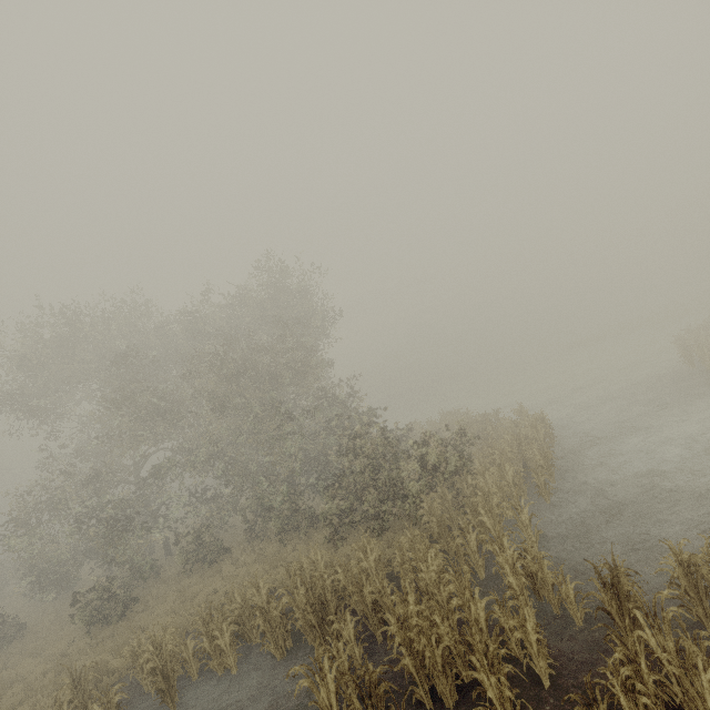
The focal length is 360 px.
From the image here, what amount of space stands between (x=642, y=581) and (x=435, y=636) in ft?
17.5

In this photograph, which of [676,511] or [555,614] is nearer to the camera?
[555,614]

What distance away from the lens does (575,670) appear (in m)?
6.86

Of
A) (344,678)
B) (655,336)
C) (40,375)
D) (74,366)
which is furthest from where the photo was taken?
(655,336)

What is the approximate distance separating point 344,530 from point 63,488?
54.4ft

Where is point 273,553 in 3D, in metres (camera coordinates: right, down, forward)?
(-3.96, 9.62, 17.25)

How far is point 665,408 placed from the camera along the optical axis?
730 inches

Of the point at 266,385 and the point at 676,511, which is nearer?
the point at 676,511

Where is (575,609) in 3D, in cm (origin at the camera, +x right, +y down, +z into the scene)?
(477, 552, 769)

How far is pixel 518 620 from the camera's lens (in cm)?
680

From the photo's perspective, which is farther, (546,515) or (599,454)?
(599,454)

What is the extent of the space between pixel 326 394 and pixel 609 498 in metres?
15.2

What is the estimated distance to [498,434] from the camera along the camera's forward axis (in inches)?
817

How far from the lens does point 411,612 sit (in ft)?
27.2

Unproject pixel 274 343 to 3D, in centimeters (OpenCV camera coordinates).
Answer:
(-484, -70, 2134)

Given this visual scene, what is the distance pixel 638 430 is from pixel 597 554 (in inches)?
399

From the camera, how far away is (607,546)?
998 centimetres

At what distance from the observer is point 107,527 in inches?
681

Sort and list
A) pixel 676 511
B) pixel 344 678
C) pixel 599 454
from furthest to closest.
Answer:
1. pixel 599 454
2. pixel 676 511
3. pixel 344 678

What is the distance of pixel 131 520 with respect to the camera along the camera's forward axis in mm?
17031
